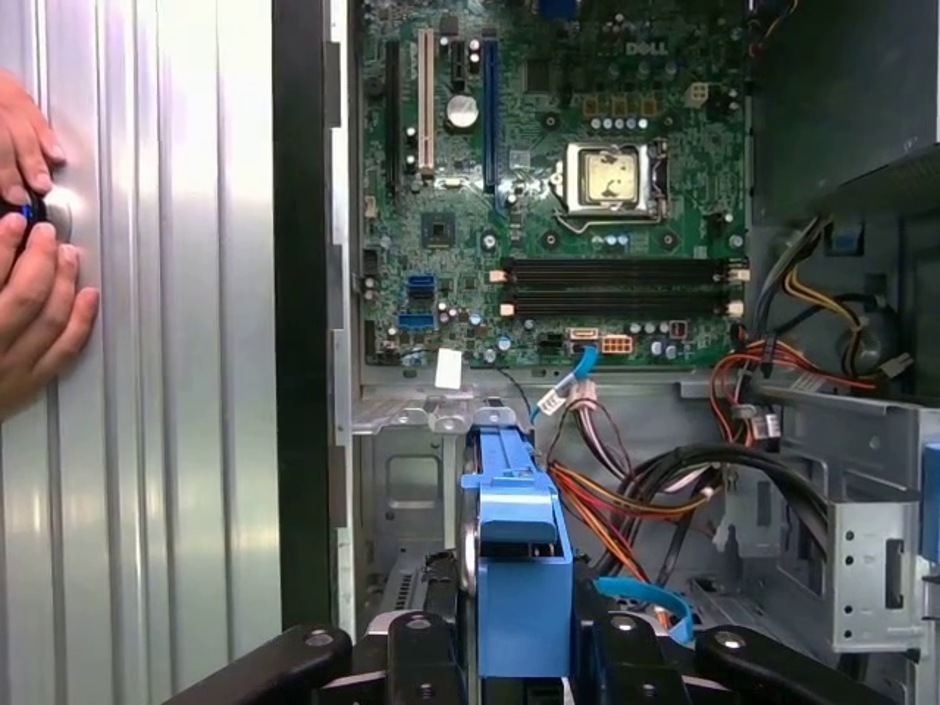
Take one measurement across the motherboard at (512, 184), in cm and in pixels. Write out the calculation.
Physical size ≈ 24.3 cm
Opposite edges: (363, 184), (743, 184)
Size in pixels = 743 − 363 = 380 px
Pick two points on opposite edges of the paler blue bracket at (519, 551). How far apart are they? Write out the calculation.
Physical size ≈ 2.0 cm
Opposite edges: (478, 556), (570, 547)
Size in pixels = √((570 − 478)² + (556 − 547)²) = 92 px
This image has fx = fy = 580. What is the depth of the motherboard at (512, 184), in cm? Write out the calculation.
Distance from the camera = focal length × physical size ÷ size in pixels = 580 × 24.3 ÷ 380 = 37.1 cm
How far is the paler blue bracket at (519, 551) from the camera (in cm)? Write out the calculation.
Distance from the camera = focal length × physical size ÷ size in pixels = 580 × 2.0 ÷ 92 = 12.6 cm
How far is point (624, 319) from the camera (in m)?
0.367
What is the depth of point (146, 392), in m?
0.388
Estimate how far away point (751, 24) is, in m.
0.362
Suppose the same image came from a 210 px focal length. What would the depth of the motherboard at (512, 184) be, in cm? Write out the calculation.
Distance from the camera = focal length × physical size ÷ size in pixels = 210 × 24.3 ÷ 380 = 13.4 cm
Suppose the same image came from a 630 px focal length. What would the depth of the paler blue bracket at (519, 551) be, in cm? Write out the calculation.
Distance from the camera = focal length × physical size ÷ size in pixels = 630 × 2.0 ÷ 92 = 13.7 cm
